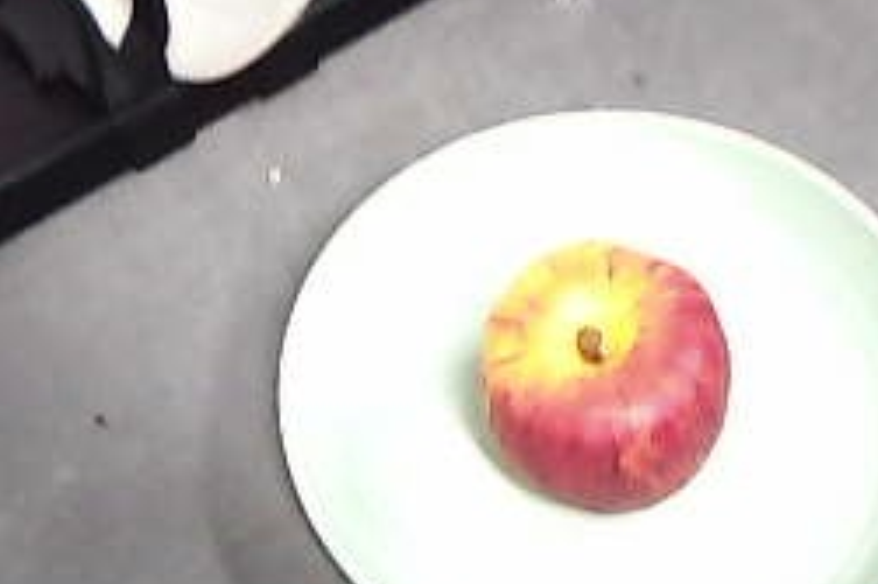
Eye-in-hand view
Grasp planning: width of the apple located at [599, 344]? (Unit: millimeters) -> approximately 68 mm
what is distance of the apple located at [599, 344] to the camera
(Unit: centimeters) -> approximately 42.2 cm
